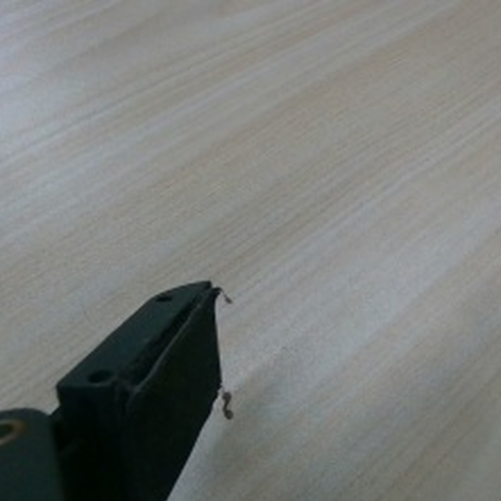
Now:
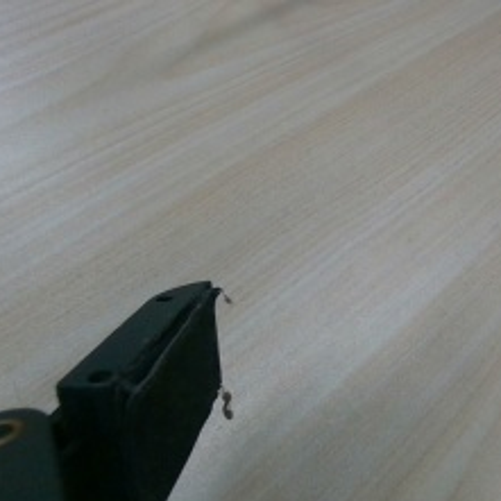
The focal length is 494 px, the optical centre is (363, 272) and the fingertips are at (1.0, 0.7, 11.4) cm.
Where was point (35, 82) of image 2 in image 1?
[71, 26]
